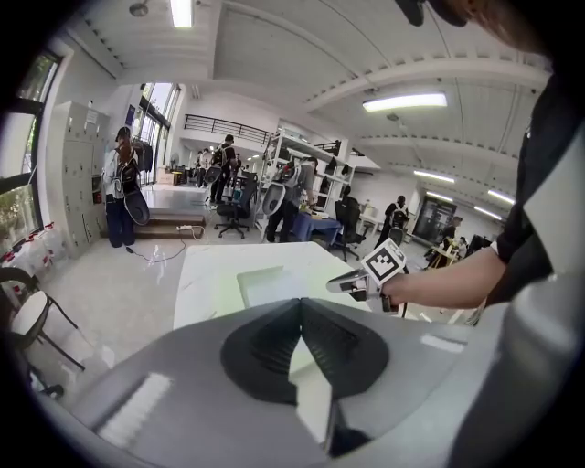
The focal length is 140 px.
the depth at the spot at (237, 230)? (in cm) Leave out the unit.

236.1

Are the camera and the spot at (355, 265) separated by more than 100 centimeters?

yes

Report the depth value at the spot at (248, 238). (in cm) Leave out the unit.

235.4

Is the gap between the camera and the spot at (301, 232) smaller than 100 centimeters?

no

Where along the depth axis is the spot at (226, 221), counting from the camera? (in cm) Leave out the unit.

251.9

